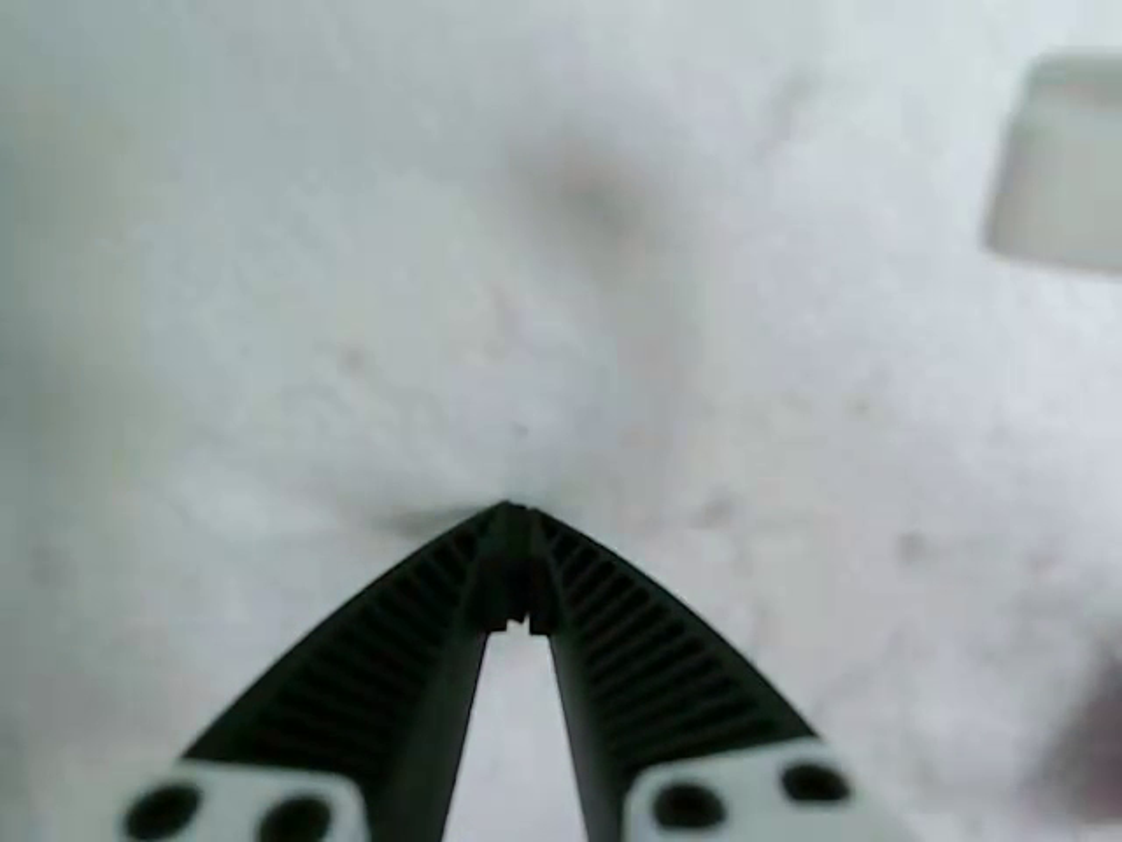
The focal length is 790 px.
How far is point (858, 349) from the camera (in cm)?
13.0
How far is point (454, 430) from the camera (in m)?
0.137
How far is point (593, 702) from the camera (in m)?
0.092
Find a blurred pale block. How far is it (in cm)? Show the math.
Position in the image: (1061, 158)
Edges: (1051, 57), (1051, 264)
Size in pixels = 264 - 57 = 207 px
Real size ≈ 3.0 cm
Depth = focal length × real size / size in pixels = 790 × 3.0 / 207 = 11.4 cm
